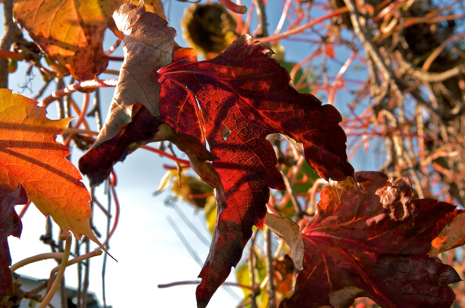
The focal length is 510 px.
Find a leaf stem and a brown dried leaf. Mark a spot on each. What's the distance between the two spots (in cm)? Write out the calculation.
Leaf stem: at (198, 282), depth ≈ 44.8 cm
Brown dried leaf: at (288, 236), depth ≈ 32.9 cm
Offset across the image ≈ 8.8 cm
Depth offset = 44.8 − 32.9 = 11.9 cm
Total distance = √(offset across the image² + depth offset²) = √(8.8² + 11.9²) = 14.8 cm
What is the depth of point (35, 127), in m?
0.314
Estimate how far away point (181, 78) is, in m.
0.330
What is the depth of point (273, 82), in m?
0.308
